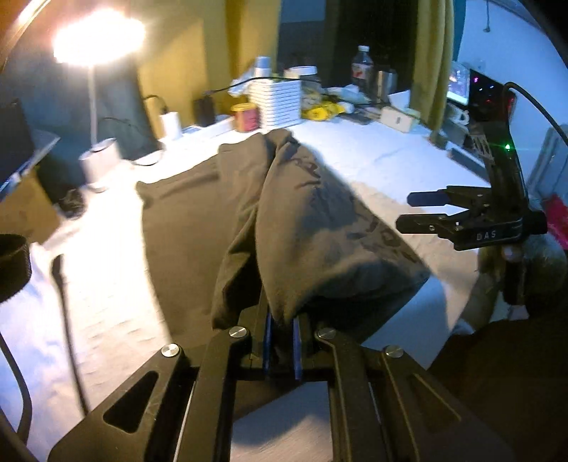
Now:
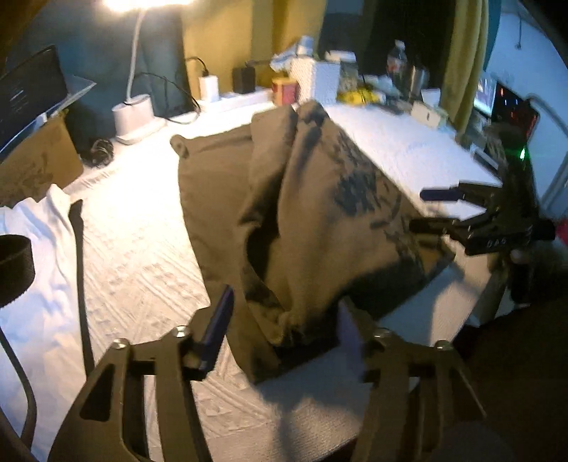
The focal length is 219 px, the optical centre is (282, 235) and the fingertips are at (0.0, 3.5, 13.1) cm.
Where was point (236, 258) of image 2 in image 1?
[203, 309]
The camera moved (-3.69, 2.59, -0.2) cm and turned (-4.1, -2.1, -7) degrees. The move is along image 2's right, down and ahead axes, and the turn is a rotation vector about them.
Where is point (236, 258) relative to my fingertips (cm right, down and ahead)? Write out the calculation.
Match in image 1: (203, 309)
Lens distortion: too large to triangulate
Estimated depth ≈ 17.2 cm
Right of the camera = (x − centre x) × depth ÷ focal length = (236 − 282) × 17.2 ÷ 219 = -3.6 cm
Down from the camera = (y − centre y) × depth ÷ focal length = (258 − 235) × 17.2 ÷ 219 = 1.8 cm
From the fingertips = (right, down, depth) − fingertips = (-3.6, 1.8, 17.2) − (0.0, 3.5, 13.1) = (-3.6, -1.7, 4.1) cm
Between the fingers? no
